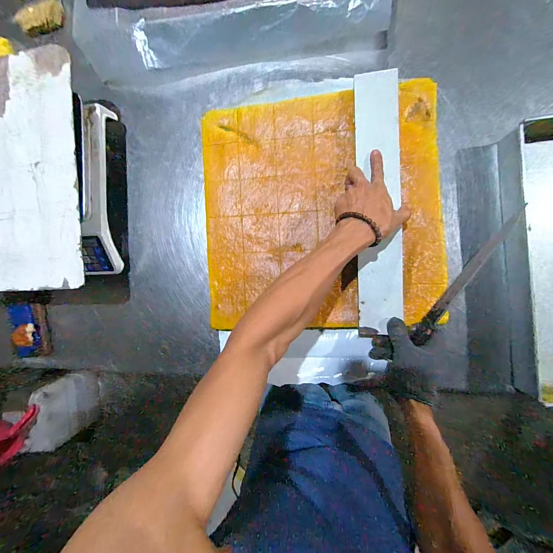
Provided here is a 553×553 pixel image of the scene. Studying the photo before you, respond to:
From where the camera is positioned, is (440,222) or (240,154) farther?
(240,154)

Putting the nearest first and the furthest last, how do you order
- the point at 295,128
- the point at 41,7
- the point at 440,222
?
the point at 440,222, the point at 295,128, the point at 41,7

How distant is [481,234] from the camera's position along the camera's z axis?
1.546 ft

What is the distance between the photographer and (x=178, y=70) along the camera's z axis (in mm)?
540

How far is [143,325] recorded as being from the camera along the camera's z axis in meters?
0.594

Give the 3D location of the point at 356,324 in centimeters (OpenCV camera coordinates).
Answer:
(14.1, 8.4, 47.8)

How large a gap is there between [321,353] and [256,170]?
0.372 m

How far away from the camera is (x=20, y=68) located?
1.550 ft

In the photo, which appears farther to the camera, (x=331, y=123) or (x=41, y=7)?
(x=41, y=7)

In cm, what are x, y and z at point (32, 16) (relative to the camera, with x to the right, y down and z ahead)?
(-51.5, -54.9, 57.2)

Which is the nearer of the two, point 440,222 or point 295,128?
point 440,222

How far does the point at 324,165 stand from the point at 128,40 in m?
0.457

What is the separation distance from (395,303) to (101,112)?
64.0cm

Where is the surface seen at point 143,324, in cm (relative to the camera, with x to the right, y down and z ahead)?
(-29.2, 10.6, 59.4)

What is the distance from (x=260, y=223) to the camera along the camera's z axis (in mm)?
513

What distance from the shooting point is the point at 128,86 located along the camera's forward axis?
1.793 feet

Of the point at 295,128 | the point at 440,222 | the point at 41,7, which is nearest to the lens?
the point at 440,222

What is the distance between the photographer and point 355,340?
51.0 cm

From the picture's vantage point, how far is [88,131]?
1.596 ft

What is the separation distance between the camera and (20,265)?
19.27 inches

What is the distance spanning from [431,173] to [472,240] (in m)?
0.138

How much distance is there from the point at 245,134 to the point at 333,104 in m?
0.169

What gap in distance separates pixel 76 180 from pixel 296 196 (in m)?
0.377
